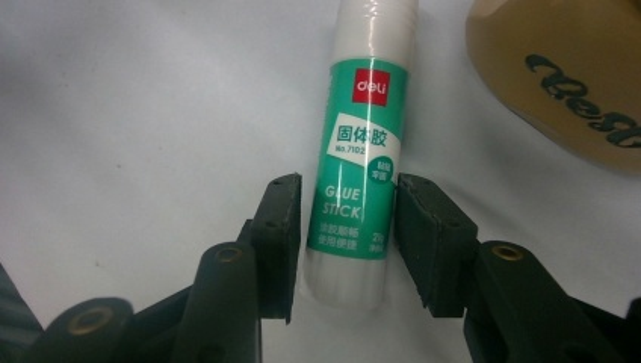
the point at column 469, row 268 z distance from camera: 7 centimeters
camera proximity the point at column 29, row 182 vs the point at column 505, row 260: the point at column 505, row 260
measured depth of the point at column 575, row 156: 10 centimeters
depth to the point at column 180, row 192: 13 centimeters
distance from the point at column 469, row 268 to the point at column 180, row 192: 11 centimeters
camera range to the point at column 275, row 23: 13 centimeters
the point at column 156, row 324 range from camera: 6 centimeters
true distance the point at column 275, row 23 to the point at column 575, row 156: 11 centimeters
